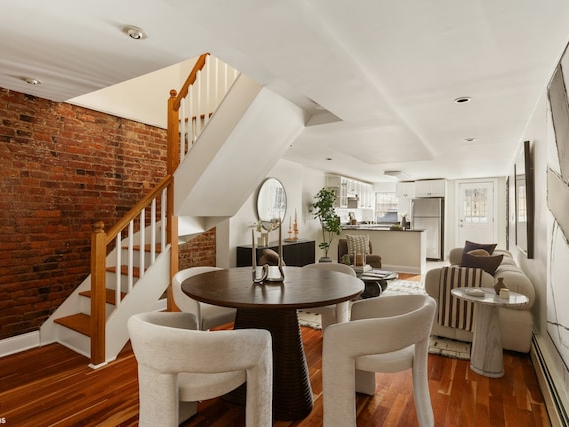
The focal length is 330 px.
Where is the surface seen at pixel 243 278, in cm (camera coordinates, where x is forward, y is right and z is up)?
(235, -28, -45)

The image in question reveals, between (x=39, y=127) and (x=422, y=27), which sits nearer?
(x=422, y=27)

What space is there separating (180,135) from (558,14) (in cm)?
341

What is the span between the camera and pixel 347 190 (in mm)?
8748

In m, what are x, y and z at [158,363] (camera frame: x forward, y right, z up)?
(1.41, -0.52, -0.62)

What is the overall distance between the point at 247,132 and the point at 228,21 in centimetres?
144

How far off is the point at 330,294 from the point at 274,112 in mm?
1942

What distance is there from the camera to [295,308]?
1730 millimetres

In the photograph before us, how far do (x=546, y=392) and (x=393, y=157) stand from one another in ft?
13.1

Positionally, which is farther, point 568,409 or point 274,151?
point 274,151

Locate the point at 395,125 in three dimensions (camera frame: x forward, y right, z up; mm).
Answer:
(3617, 1214, 960)

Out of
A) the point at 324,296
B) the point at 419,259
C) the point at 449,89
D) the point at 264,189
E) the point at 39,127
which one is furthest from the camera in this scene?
the point at 419,259

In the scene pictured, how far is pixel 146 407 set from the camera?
1.48 meters

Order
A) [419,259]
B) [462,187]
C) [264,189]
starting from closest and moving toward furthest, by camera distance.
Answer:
[264,189] → [419,259] → [462,187]

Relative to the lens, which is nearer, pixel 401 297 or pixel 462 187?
pixel 401 297

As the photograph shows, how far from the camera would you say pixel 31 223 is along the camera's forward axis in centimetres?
327

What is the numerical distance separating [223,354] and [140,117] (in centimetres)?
363

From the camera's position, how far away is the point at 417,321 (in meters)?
1.62

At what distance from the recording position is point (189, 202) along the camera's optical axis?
3546 mm

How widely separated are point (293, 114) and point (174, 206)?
5.14ft

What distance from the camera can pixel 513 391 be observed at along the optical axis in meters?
2.38

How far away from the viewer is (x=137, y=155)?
13.8 ft

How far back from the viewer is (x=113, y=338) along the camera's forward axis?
3.01m
